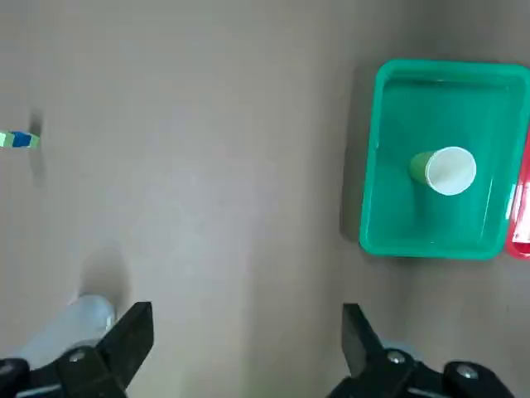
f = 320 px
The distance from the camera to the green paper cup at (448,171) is 481mm.
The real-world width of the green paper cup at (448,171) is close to 68mm.
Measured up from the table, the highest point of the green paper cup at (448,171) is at 101mm.
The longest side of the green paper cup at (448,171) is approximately 101mm.
